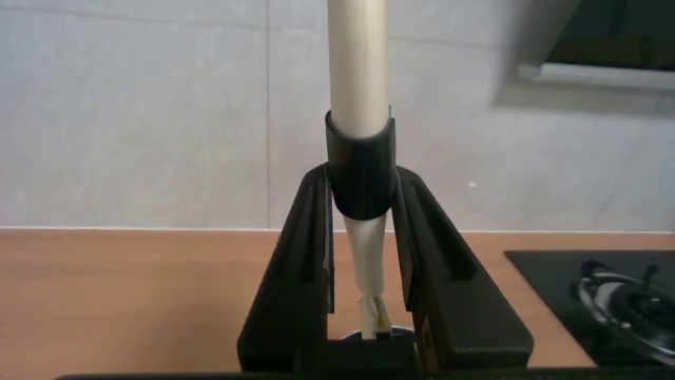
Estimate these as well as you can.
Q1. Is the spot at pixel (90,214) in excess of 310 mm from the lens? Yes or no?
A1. Yes.

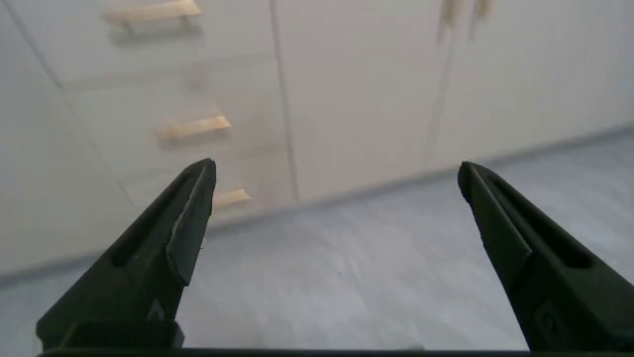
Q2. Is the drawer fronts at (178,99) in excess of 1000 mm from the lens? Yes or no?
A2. No.

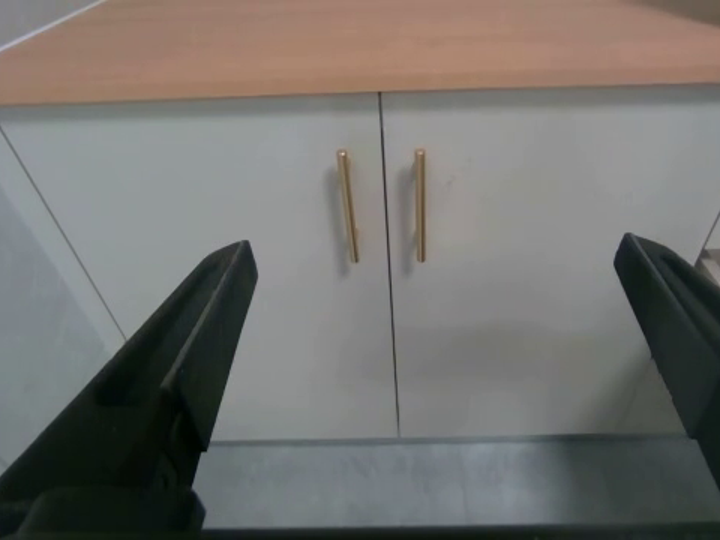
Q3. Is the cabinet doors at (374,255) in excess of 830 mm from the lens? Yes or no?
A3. No.

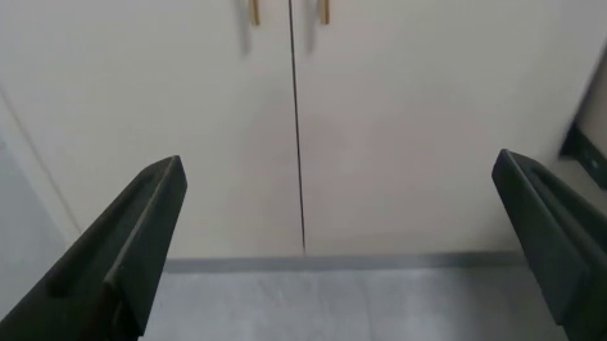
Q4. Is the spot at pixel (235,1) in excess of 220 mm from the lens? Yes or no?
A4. Yes.

